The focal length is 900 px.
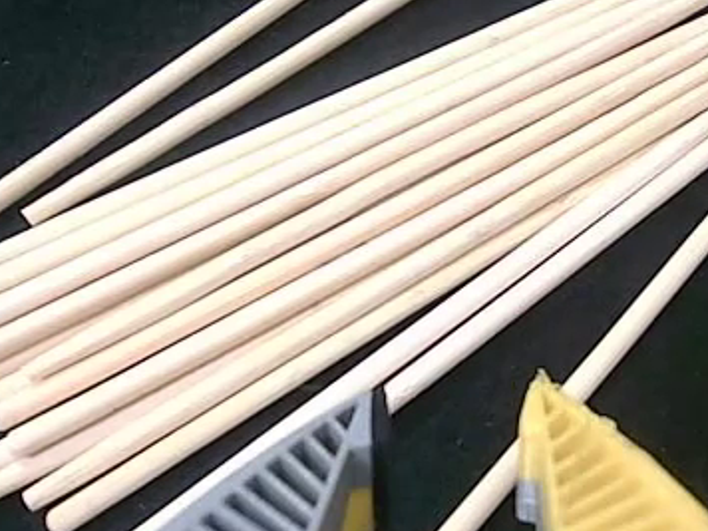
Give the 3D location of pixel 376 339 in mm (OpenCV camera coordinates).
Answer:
(5, 15, 189)

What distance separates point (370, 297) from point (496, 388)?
0.032m

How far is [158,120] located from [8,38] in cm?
4.4

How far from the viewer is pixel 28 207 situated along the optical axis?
20.4cm

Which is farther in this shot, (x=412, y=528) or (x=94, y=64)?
(x=94, y=64)

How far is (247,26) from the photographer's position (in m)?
0.224

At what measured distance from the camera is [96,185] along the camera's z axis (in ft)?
0.674

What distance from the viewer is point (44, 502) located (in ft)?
0.581

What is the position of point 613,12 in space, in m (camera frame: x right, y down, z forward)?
(0.063, -0.062, 0.216)

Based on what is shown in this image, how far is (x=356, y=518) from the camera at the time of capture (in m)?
0.116

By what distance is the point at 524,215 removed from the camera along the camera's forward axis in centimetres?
19.4

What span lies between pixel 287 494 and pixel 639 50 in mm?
149

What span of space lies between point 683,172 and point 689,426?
0.057m

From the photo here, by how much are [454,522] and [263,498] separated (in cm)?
6.9

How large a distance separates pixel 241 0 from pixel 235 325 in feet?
0.295

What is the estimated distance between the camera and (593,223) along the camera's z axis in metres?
0.194

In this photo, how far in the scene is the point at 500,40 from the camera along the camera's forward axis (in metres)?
0.216

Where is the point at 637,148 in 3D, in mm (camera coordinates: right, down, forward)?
(64, -27, 201)

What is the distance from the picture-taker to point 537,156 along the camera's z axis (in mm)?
199
